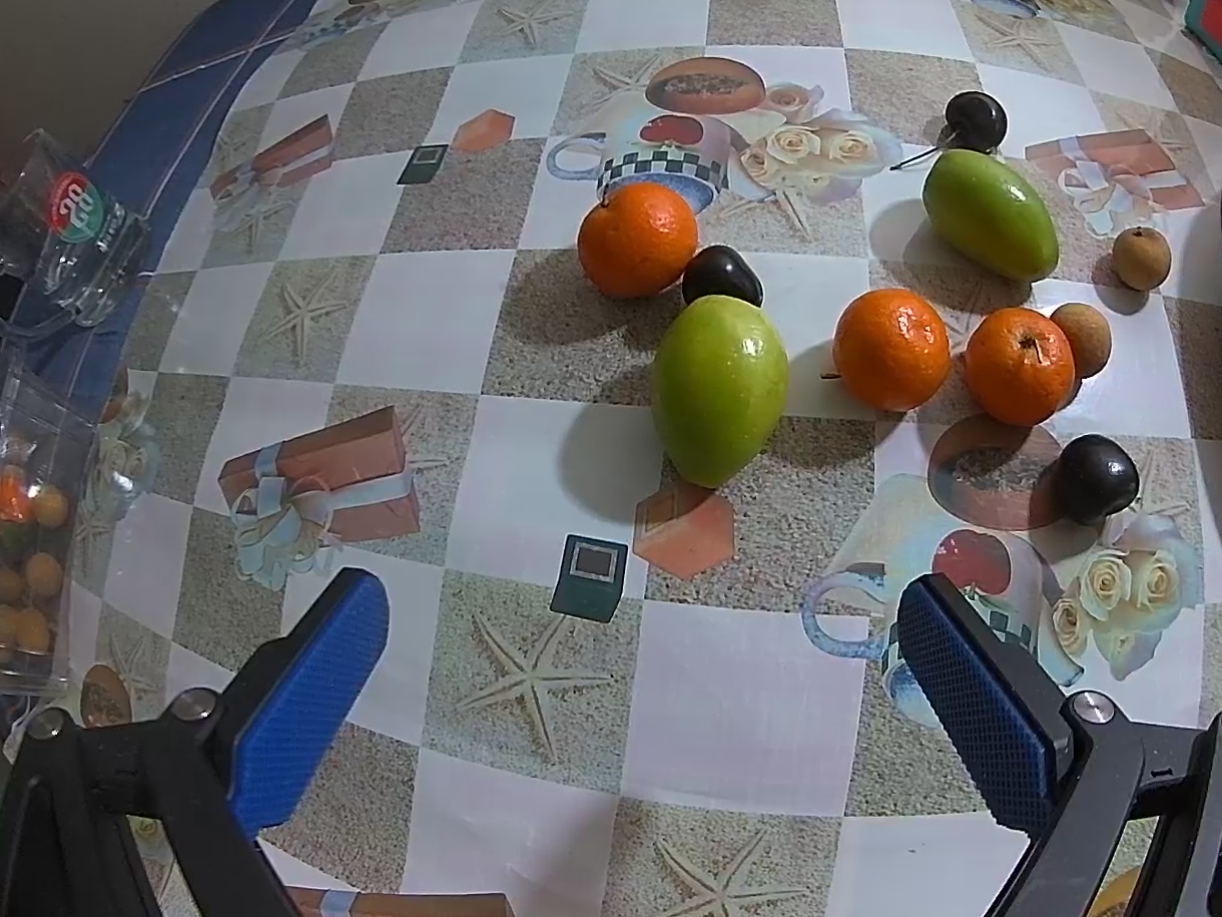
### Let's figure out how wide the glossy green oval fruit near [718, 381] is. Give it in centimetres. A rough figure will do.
About 4 centimetres

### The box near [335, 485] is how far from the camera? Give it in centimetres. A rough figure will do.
About 21 centimetres

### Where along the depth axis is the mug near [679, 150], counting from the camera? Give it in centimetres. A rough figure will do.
About 24 centimetres

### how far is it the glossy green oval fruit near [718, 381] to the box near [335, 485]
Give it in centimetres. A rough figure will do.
About 15 centimetres

